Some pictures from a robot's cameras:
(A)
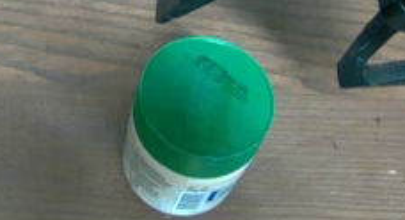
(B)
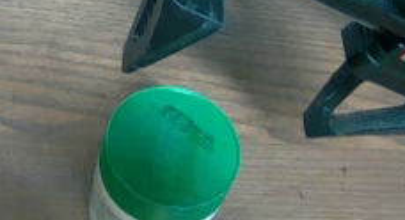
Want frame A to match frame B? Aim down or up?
up

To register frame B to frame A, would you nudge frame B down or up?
up

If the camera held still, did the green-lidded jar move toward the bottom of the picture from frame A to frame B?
yes

